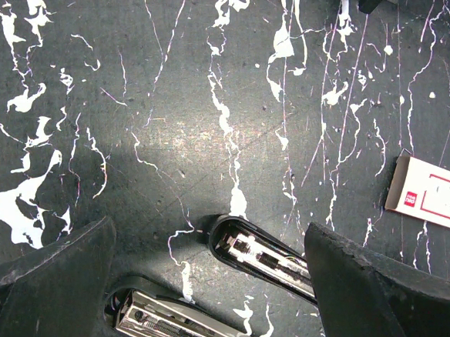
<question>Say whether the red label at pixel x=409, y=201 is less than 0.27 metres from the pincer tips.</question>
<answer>yes</answer>
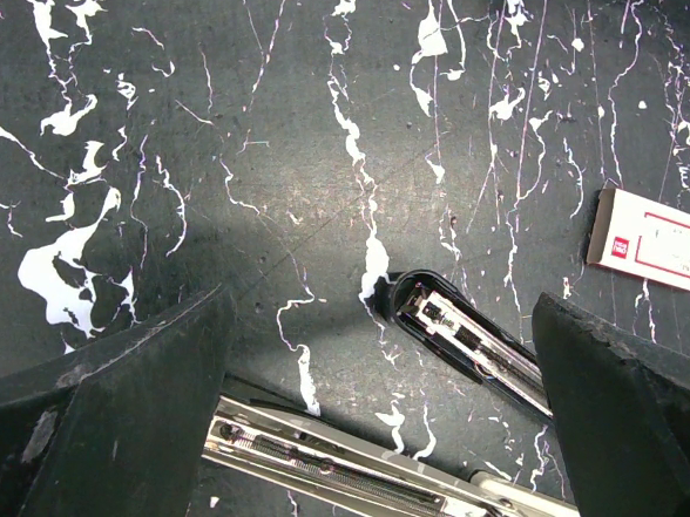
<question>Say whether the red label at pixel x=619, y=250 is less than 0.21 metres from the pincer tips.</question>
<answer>yes</answer>
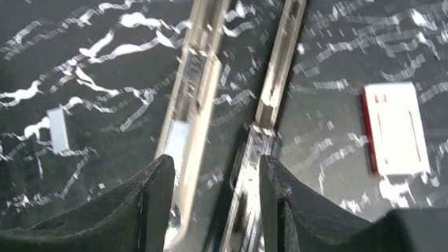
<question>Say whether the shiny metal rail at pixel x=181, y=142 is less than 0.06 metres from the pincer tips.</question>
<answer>no</answer>
